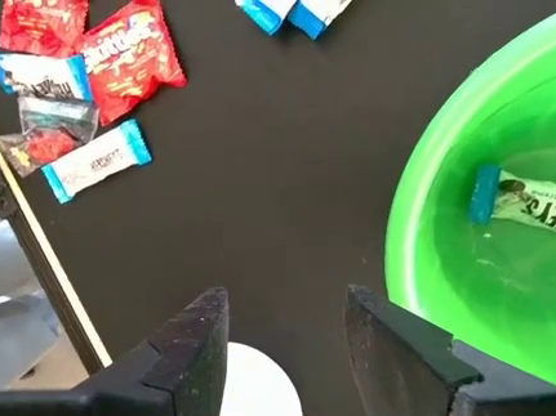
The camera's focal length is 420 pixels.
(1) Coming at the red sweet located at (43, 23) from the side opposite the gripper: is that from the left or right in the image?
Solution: left
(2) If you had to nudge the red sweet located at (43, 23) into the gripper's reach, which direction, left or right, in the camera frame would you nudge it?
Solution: right
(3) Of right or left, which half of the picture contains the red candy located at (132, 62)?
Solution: left
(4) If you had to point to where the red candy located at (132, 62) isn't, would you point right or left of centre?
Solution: right
